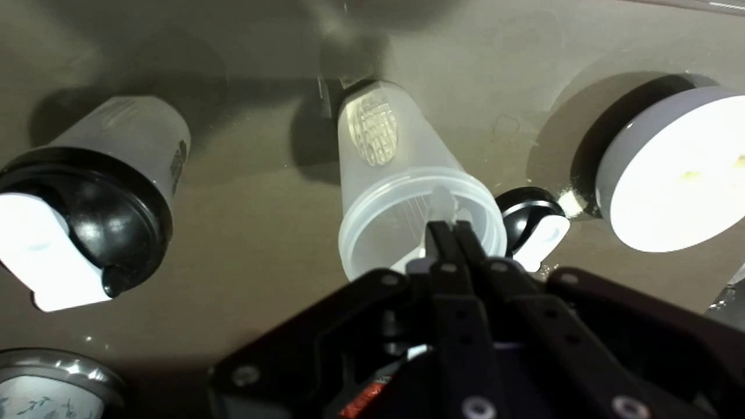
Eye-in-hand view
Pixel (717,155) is 4.8 cm above the table.
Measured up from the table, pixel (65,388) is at 2.7 cm.
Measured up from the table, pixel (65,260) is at 16.6 cm.
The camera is 35.0 cm above the table.
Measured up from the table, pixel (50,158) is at 12.9 cm.
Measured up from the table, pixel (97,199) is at 14.3 cm.
